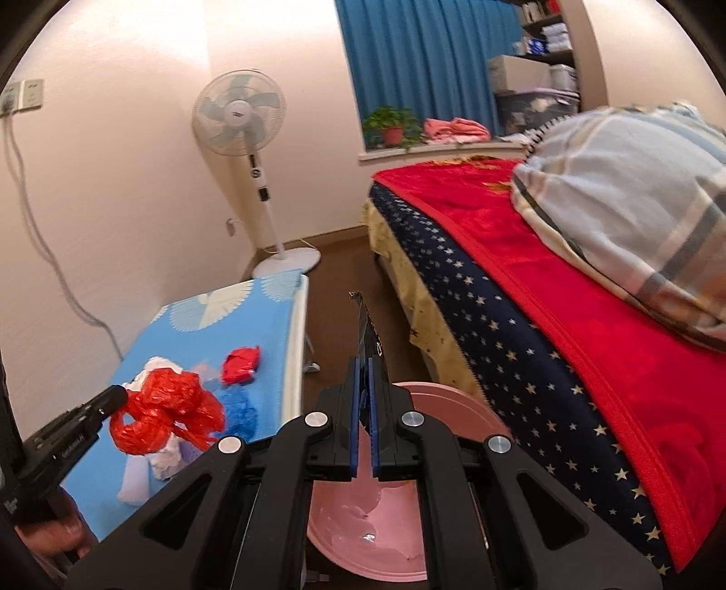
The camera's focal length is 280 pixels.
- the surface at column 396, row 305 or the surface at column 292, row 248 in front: the surface at column 396, row 305
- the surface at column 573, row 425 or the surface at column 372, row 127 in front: the surface at column 573, row 425
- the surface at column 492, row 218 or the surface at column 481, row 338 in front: the surface at column 481, row 338
